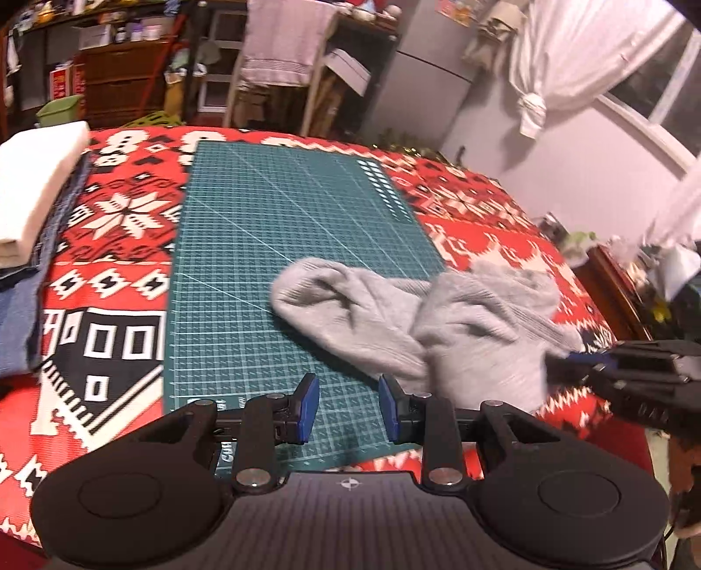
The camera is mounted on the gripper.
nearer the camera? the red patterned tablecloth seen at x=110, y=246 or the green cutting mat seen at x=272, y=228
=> the red patterned tablecloth
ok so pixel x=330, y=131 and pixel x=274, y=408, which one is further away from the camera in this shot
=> pixel x=330, y=131
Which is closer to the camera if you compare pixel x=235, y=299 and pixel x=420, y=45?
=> pixel x=235, y=299
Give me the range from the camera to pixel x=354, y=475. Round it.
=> roughly 6 cm
